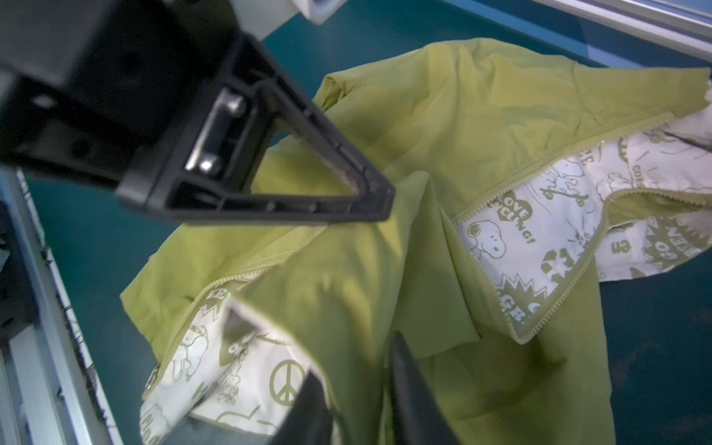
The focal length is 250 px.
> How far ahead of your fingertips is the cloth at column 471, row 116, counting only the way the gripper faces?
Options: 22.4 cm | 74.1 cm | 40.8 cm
22.4 cm
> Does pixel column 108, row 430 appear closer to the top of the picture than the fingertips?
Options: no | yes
no
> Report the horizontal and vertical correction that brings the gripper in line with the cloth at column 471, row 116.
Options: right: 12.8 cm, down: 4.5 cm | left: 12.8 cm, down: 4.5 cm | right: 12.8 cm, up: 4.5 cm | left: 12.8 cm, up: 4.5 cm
right: 12.8 cm, up: 4.5 cm
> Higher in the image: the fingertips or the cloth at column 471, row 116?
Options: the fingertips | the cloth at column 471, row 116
the cloth at column 471, row 116
